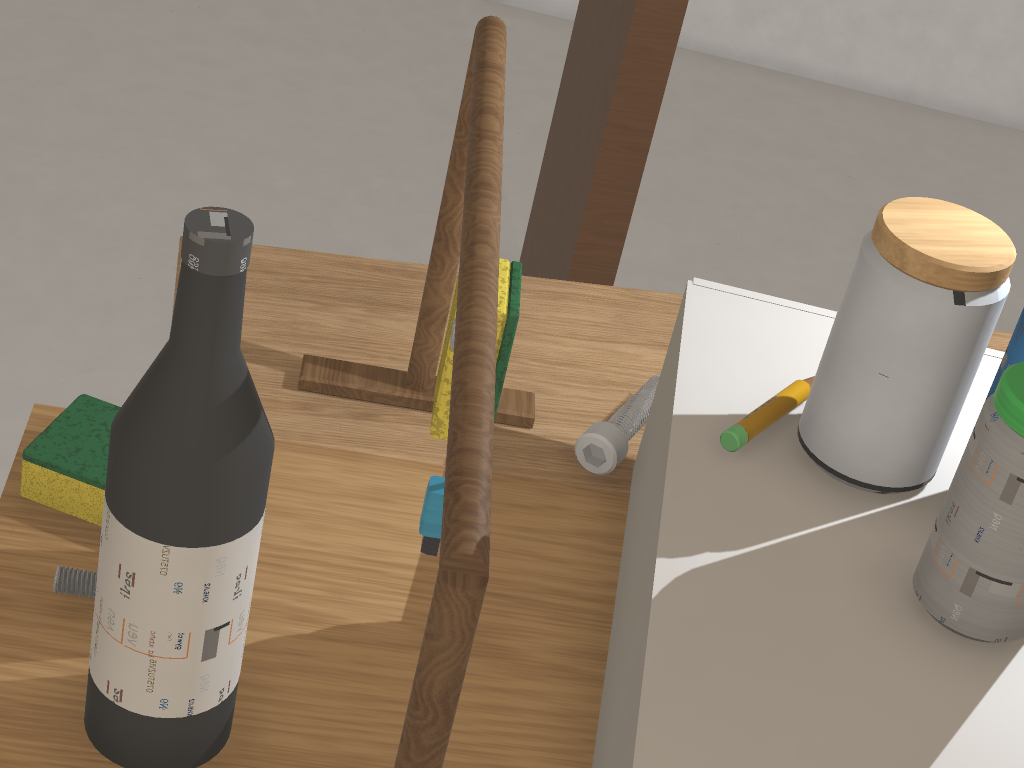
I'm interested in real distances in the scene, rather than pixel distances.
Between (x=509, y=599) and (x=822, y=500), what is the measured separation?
21.1cm

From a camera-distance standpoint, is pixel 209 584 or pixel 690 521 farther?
pixel 690 521

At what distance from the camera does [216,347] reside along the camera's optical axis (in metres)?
0.820

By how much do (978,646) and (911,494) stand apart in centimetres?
12.0

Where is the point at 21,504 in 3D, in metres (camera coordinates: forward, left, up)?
(1.086, 0.287, -0.071)

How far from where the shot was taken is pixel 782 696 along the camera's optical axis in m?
0.855

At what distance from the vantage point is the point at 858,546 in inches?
37.88

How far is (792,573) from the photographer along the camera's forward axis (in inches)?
36.71

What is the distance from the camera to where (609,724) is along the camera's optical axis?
95.8 cm

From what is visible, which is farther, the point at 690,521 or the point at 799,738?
the point at 690,521

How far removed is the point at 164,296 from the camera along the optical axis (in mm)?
2859

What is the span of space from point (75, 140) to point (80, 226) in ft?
0.947

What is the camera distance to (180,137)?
328.7cm

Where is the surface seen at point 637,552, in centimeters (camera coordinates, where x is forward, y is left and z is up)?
(104.2, -7.1, -9.5)

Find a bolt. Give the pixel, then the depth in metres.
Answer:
[615, 432], 1.216 metres

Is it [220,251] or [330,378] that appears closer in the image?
[220,251]

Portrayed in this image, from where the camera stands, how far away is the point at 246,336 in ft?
4.194

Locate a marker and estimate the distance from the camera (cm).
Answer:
(766, 415), 102.6 cm

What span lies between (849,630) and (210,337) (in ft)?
1.117
